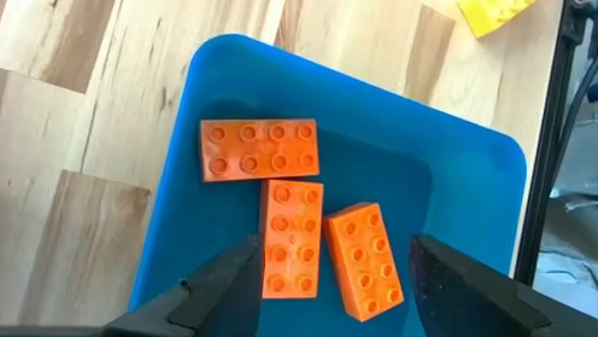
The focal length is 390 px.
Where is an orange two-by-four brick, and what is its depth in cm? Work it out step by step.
Location: (252, 149)
Edge pixels: (201, 151), (315, 147)
Apparent span = √((315 − 201)² + (151 − 147)²) = 114 px
True span ≈ 6.2 cm
Depth = focal length × true span / apparent span = 390 × 6.2 / 114 = 21.2 cm
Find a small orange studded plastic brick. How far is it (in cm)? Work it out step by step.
Location: (293, 198)
Edge pixels: (291, 181), (291, 297)
Apparent span = 297 − 181 = 116 px
True span ≈ 6.3 cm
Depth = focal length × true span / apparent span = 390 × 6.3 / 116 = 21.2 cm
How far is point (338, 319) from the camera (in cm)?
24.8
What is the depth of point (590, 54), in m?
0.304
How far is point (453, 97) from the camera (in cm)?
28.3
